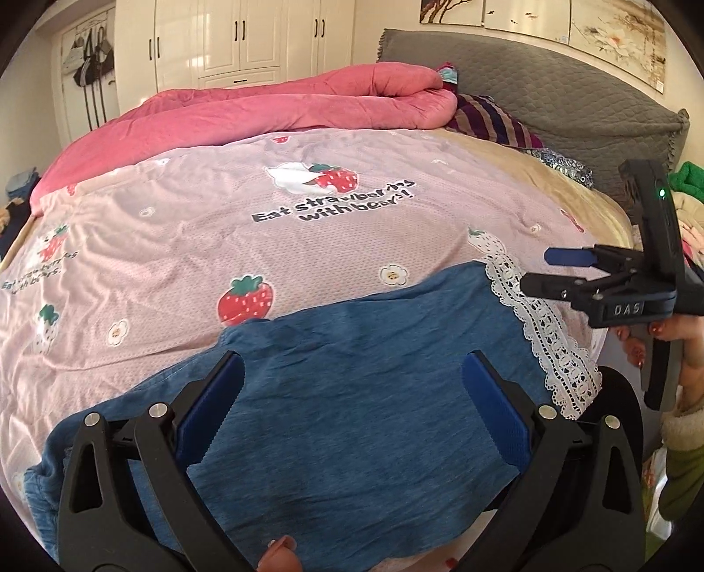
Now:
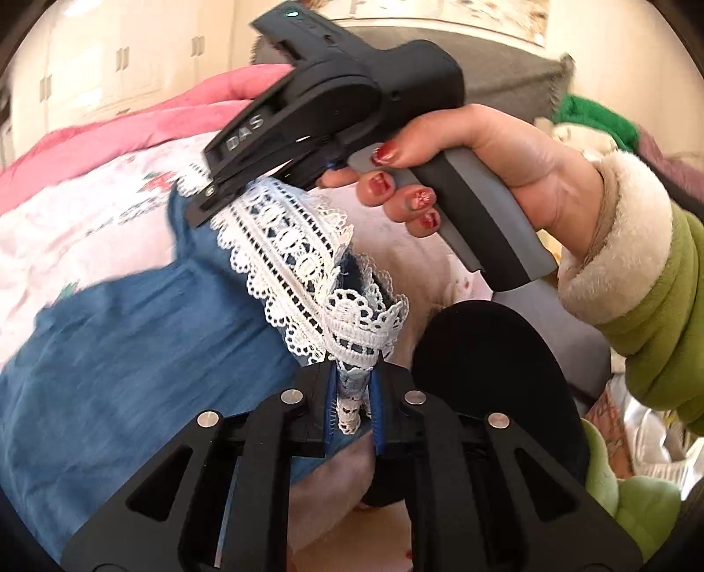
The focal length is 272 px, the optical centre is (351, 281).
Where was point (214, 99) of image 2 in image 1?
[357, 90]
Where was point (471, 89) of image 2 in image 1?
[598, 128]
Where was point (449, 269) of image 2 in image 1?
[591, 333]
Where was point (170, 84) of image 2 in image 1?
[290, 62]
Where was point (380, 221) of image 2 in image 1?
hidden
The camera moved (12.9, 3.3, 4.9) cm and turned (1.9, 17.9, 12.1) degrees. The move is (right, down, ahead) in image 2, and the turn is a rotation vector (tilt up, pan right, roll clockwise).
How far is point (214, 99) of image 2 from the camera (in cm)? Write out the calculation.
Same point in image 1: (357, 90)
Lens distortion: too large to triangulate
Estimated depth ≈ 81.4 cm
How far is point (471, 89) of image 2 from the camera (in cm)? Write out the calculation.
Same point in image 1: (598, 128)
Lens distortion: too large to triangulate
Estimated depth ≈ 87.6 cm
